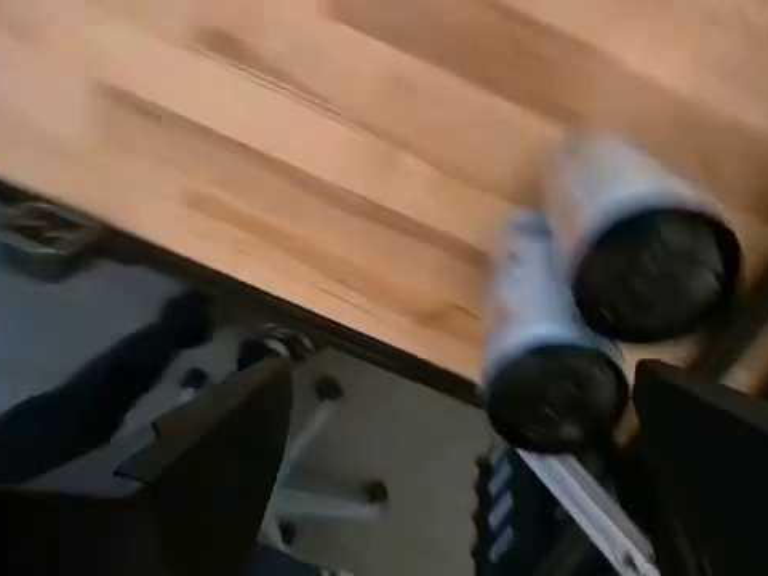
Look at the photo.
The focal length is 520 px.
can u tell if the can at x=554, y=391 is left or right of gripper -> right
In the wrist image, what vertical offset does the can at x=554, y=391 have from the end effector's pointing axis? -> down 5 centimeters
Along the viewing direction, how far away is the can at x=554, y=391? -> roughly 20 centimeters
